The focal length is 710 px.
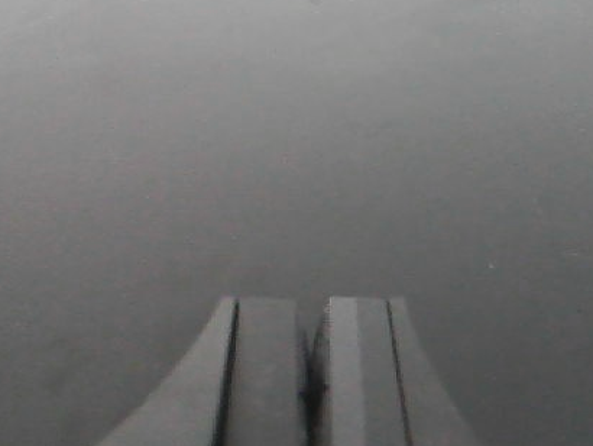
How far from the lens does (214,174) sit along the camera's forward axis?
40.2 cm

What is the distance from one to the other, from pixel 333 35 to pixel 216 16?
109 mm

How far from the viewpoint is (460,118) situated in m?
0.417

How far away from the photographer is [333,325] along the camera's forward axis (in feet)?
0.347

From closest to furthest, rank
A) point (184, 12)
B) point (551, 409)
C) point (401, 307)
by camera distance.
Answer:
1. point (401, 307)
2. point (551, 409)
3. point (184, 12)

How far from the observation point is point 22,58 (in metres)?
0.535

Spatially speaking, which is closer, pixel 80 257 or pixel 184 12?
pixel 80 257

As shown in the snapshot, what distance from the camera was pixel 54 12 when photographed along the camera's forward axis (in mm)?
602

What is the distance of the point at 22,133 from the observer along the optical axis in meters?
0.448

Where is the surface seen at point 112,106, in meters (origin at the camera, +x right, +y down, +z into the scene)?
(-0.121, -0.077, 0.470)

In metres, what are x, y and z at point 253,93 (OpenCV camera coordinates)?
(-0.029, -0.086, 0.472)

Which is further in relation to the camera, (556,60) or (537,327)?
(556,60)

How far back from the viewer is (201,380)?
96mm

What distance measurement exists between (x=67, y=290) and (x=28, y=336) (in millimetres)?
25

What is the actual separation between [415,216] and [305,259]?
6.1 centimetres

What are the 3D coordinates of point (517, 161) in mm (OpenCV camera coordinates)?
(118, -33, 377)

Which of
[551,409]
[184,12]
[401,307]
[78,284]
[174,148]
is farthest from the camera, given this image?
[184,12]

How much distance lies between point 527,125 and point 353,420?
348 mm

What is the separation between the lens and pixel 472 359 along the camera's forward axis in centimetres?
28.7

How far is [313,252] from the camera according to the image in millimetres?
341

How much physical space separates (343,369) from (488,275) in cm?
23.4

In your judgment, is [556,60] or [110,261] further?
[556,60]

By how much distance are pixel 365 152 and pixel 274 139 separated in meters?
0.059
